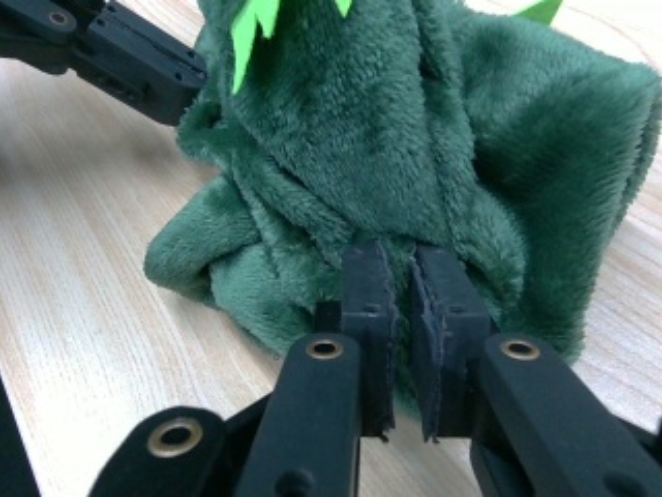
(1) From where the camera is, is the surface at (x=44, y=185) the more distant one compared to the surface at (x=325, y=121)? (yes/no)
Solution: Yes.
(2) Can you estimate how far the surface at (x=114, y=222) is from the surface at (x=325, y=121)?
Solution: 117 mm.
(3) What's the range from the camera to the surface at (x=423, y=158)?
Solution: 110 mm.
